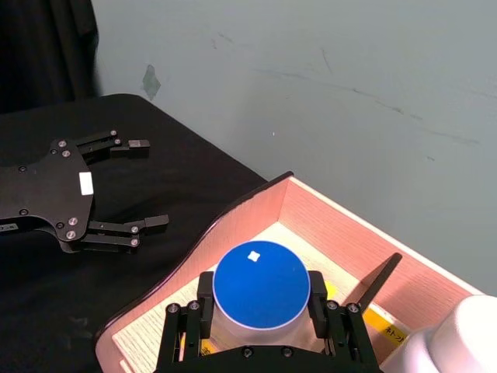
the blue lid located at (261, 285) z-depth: 0.15 m
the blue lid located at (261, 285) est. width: 0.05 m
